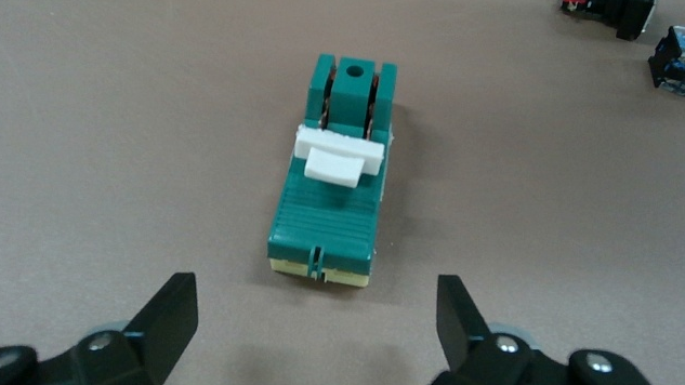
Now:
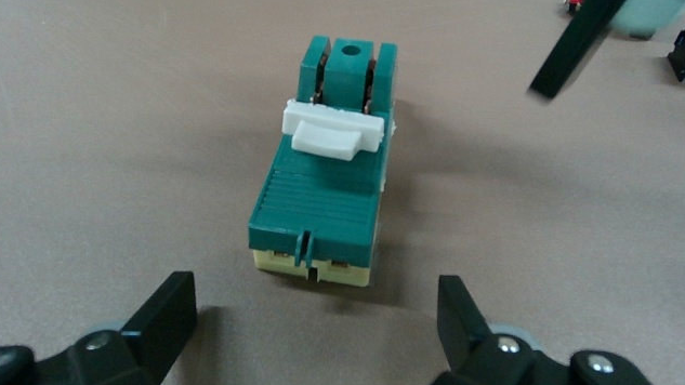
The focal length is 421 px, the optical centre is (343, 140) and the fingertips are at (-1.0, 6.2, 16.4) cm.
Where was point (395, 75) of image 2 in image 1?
[395, 95]
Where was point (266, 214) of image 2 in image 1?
[282, 230]
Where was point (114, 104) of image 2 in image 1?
[129, 104]
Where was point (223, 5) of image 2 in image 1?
out of view
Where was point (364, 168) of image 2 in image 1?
[365, 187]
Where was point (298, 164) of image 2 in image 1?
[308, 184]
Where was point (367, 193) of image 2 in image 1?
[368, 211]
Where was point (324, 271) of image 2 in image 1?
[330, 275]
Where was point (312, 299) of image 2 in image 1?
[319, 296]
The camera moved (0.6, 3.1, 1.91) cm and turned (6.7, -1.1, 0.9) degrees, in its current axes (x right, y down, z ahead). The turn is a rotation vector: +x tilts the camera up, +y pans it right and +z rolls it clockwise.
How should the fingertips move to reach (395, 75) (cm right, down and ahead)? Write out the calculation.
In image 1: (395, 95)
Lens distortion: small
Without the rotation = (395, 95) rotated by (-6.7, 1.1, -0.9) degrees = (403, 143)
Parallax in y = 143 - 75 = 68 px
Pixels from centre = 143 - 140 = 3 px
Depth = (focal length × move down - pixels from centre × move ahead) / parallax = (421 × 3.1 - 3 × 1.91) / 68 = (1305.1 - 5.73) / 68 = 1299.37 / 68 = 19.1 cm
Right of the camera = (x - centre x) × depth / focal length = (395 - 343) × 19.1 / 421 = 2.4 cm
Down from the camera = (y - centre y) × depth / focal length = (75 - 140) × 19.1 / 421 = -2.9 cm
From the fingertips = (right, down, depth) - fingertips = (2.4, -2.9, 19.1) - (-1.0, 6.2, 16.4) = (3.4, -9.1, 2.7) cm
Between the fingers? no
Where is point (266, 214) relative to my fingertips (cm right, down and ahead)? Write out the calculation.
In image 1: (282, 230)
Lens distortion: small
Without the rotation = (282, 230) rotated by (-6.7, 1.1, -0.9) degrees = (290, 284)
Parallax in y = 284 - 214 = 70 px
Pixels from centre = 284 - 140 = 144 px
Depth = (focal length × move down - pixels from centre × move ahead) / parallax = (421 × 3.1 - 144 × 1.91) / 70 = (1305.1 - 275.04) / 70 = 1030.06 / 70 = 14.7 cm
Right of the camera = (x - centre x) × depth / focal length = (266 - 343) × 14.7 / 421 = -2.7 cm
Down from the camera = (y - centre y) × depth / focal length = (214 - 140) × 14.7 / 421 = 2.6 cm
From the fingertips = (right, down, depth) - fingertips = (-2.7, 2.6, 14.7) - (-1.0, 6.2, 16.4) = (-1.7, -3.6, -1.7) cm
Between the fingers? no
